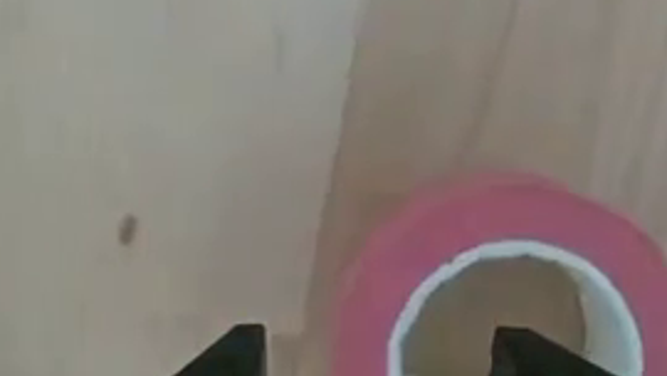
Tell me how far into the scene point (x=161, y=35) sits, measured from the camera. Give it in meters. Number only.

0.152

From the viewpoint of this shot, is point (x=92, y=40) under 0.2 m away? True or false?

True.

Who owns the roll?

Can't tell from the photo.

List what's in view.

Pink tape roll, wooden surface, black gripper tips.

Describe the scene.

A pinkish-red roll that looks like tape, with a white core, lies on a light wooden surface at the lower right, partly cut off by the frame. Two dark gripper tips show along the bottom edge. The wood has a small brown knot on the left, and the image is a bit blurry.

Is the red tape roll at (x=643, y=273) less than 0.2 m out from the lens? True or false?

True.

